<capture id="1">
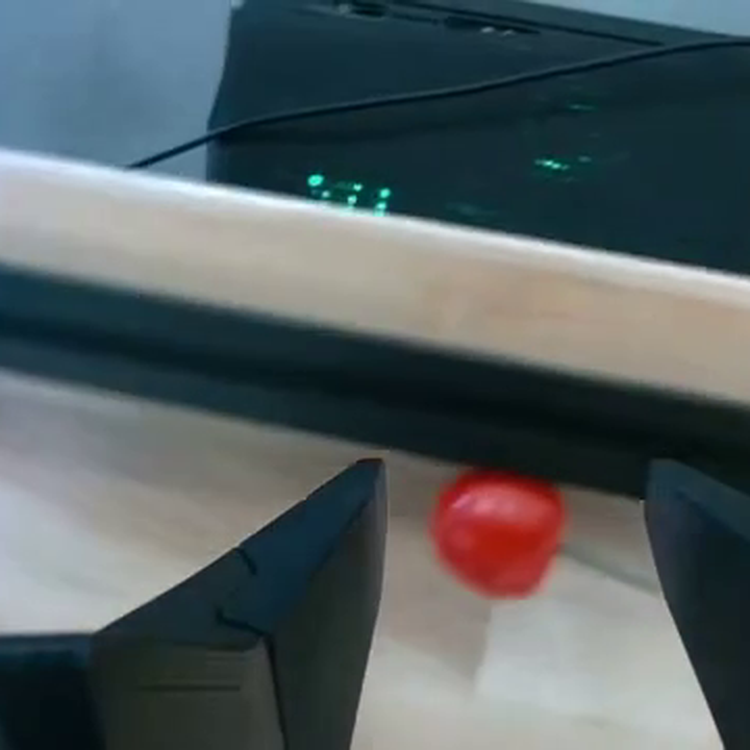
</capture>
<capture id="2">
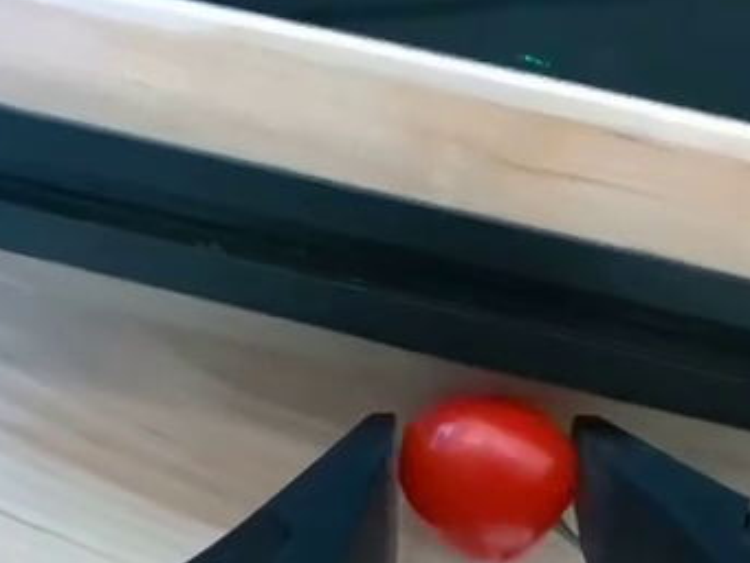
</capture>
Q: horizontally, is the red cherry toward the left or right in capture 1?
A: right
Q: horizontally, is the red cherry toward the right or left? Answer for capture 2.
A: right
